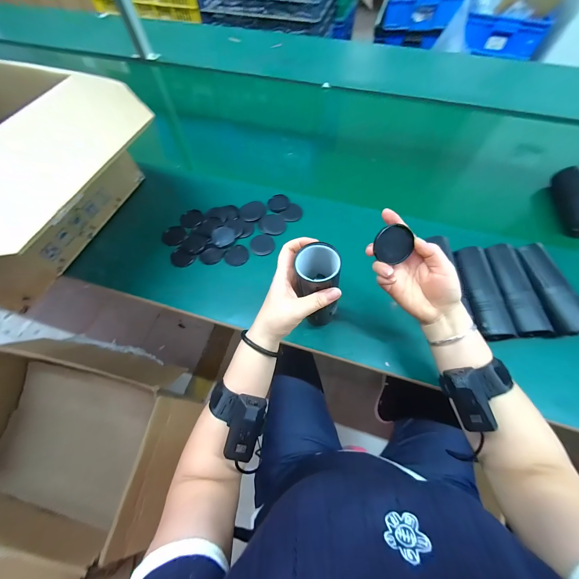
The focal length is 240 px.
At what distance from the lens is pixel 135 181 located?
594 millimetres

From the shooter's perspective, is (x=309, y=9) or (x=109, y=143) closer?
(x=109, y=143)

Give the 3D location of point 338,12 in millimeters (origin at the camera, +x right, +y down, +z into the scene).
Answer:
(302, -1697, 1497)

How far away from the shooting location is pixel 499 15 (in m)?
1.28

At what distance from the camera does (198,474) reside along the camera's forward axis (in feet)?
0.92

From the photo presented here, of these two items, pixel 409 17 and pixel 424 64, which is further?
pixel 409 17

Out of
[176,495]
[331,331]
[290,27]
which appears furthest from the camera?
[290,27]

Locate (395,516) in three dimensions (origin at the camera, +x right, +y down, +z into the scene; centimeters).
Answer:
(9.6, 20.6, 22.1)

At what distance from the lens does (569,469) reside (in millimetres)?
264

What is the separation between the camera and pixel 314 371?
2.151 ft

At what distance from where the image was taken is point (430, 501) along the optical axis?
0.23m

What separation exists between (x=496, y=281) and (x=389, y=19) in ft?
6.12

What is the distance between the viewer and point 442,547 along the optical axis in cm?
19.5

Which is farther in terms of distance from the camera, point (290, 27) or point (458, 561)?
point (290, 27)

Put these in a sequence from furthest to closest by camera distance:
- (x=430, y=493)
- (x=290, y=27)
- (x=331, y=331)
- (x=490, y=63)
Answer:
(x=290, y=27), (x=490, y=63), (x=331, y=331), (x=430, y=493)

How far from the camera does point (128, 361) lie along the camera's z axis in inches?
34.07

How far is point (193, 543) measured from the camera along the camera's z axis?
211mm

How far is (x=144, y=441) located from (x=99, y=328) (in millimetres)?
794

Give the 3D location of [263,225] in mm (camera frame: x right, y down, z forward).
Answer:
(-57, -139, 533)

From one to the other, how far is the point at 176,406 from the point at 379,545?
2.340ft

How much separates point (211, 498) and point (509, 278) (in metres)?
0.54

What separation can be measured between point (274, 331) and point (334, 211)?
0.35 metres

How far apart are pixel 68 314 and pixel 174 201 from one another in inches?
44.13
